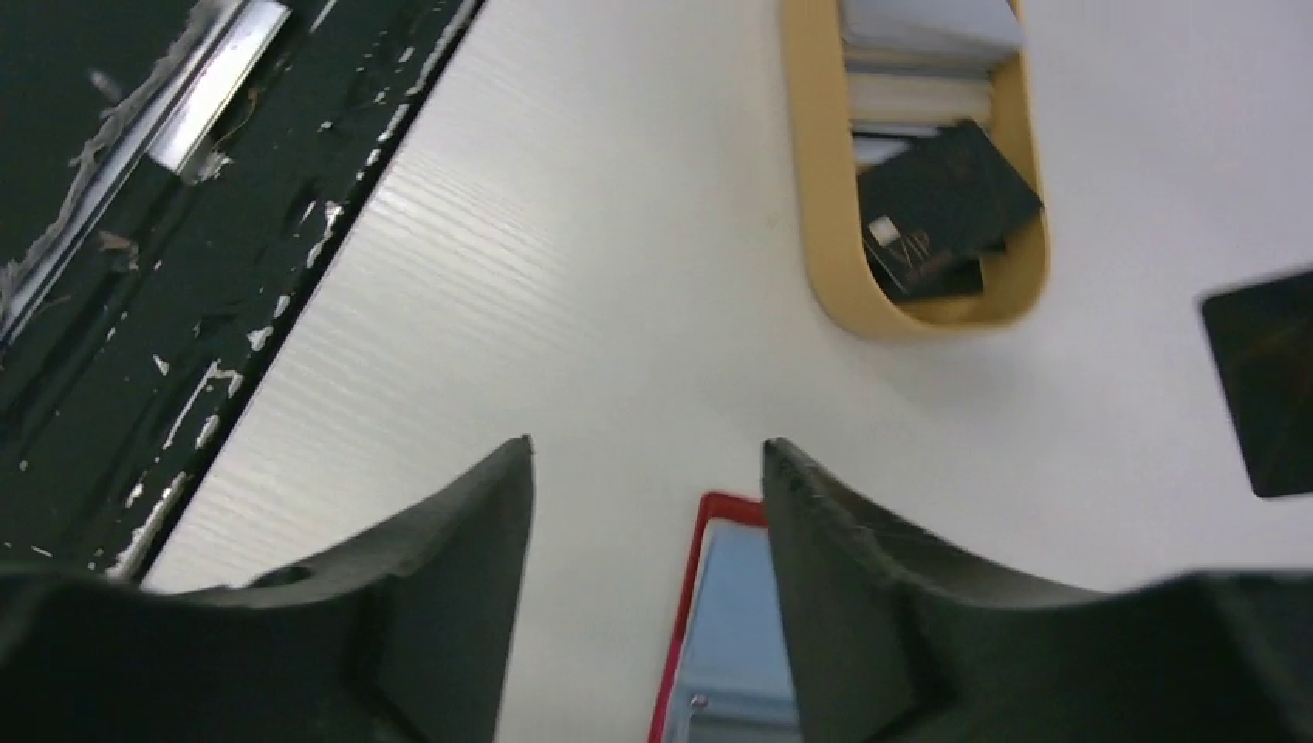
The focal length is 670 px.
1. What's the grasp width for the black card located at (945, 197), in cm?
5.2 centimeters
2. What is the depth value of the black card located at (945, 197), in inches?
11.0 inches
